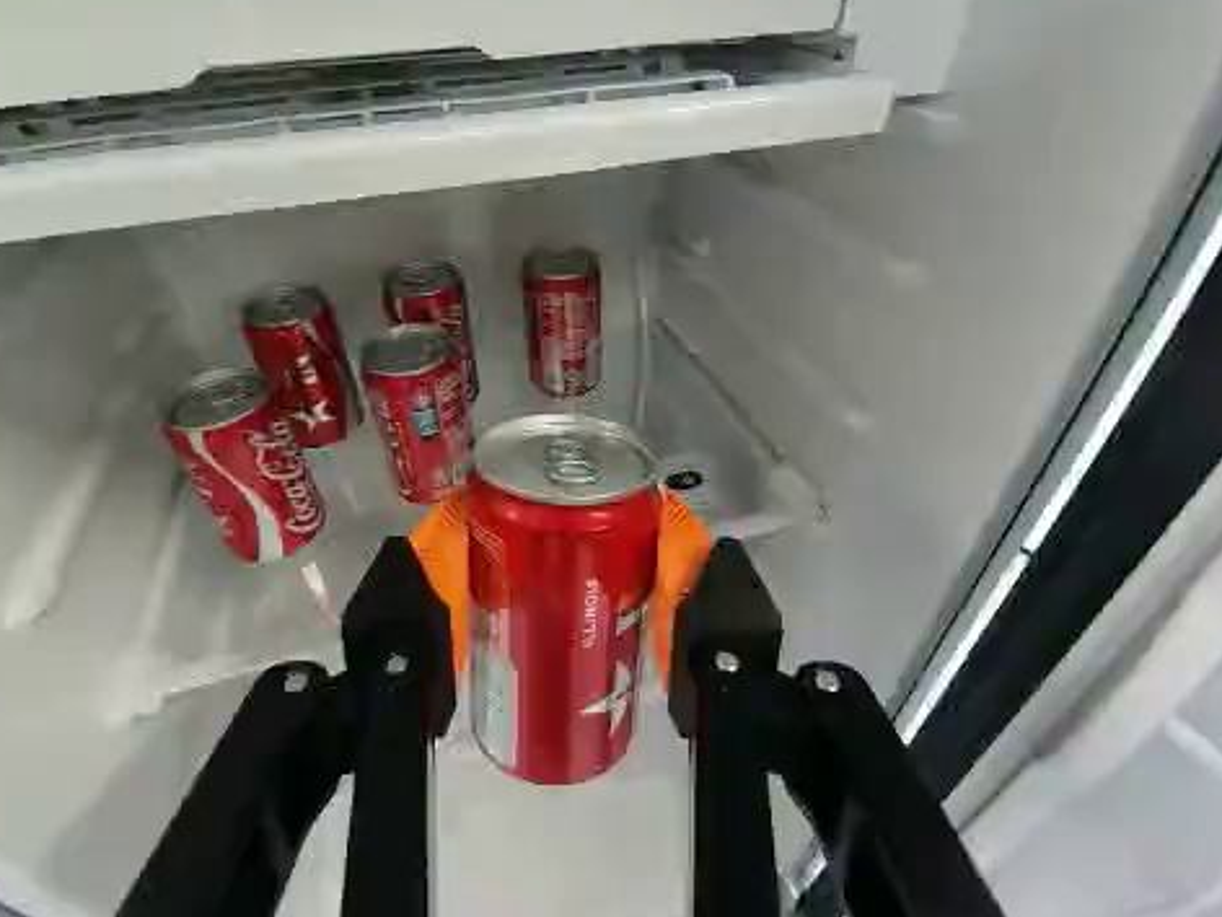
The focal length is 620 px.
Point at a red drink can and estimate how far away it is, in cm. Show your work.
Location: (557, 275)
Edges: (526, 322), (599, 322)
Apparent size = 599 − 526 = 73 px
Physical size ≈ 5.9 cm
Distance = focal length × physical size ÷ apparent size = 620 × 5.9 ÷ 73 = 50.1 cm
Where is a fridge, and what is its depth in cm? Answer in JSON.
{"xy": [881, 55], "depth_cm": 21.9}
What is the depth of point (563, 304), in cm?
48.3
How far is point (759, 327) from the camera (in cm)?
39.4
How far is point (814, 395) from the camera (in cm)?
35.4
